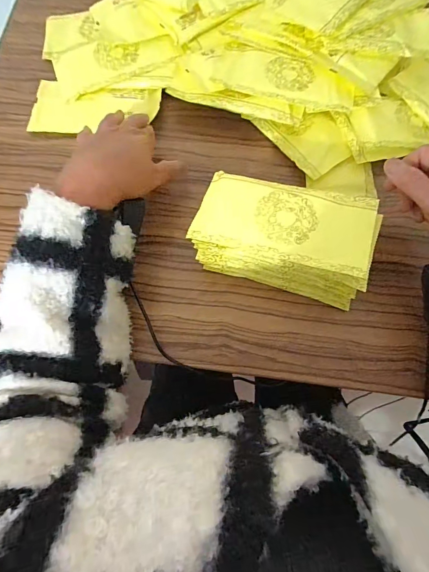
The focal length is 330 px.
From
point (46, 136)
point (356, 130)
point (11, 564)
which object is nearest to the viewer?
point (11, 564)

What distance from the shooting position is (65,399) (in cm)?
28.7

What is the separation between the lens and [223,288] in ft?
1.27

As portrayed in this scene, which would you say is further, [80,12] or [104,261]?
[80,12]

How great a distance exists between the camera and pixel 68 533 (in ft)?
0.49

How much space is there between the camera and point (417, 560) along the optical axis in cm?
14.4

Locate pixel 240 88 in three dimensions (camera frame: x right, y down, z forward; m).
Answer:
(0.033, -0.241, 0.407)

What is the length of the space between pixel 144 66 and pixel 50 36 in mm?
168

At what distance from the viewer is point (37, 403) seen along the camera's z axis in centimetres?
26.9

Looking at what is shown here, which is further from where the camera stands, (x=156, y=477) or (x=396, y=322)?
(x=396, y=322)

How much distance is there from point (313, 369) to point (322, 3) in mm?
434

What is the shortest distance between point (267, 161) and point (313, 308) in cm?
19.9

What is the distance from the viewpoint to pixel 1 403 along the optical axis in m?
0.27

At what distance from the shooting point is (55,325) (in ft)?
0.94

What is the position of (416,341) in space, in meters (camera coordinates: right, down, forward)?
(0.220, 0.061, 0.344)

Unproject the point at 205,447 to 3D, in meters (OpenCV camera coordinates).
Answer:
(-0.005, 0.095, 0.189)

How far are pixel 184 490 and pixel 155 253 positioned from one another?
0.924 feet

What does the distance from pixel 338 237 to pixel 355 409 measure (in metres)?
0.91

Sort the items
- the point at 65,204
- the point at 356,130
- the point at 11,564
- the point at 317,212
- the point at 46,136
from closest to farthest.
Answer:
1. the point at 11,564
2. the point at 65,204
3. the point at 317,212
4. the point at 356,130
5. the point at 46,136

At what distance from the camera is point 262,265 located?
343 millimetres

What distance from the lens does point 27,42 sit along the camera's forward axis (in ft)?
1.63

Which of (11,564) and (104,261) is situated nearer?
(11,564)

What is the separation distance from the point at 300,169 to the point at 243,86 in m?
0.12
